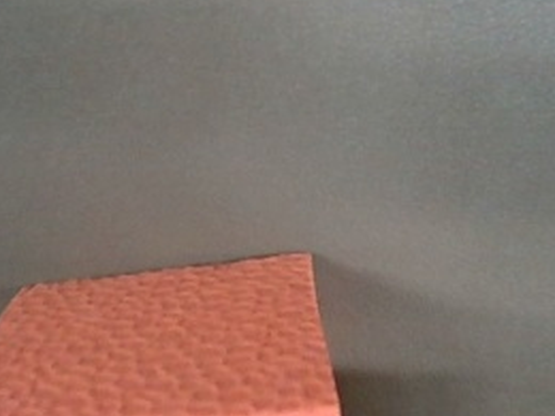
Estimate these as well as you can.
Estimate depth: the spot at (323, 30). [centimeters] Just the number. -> 15.5
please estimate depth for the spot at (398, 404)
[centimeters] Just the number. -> 17.7
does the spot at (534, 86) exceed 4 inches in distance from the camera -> yes
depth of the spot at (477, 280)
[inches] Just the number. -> 6.7
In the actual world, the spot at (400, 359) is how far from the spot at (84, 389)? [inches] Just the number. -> 3.0
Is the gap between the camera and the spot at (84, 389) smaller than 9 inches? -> yes
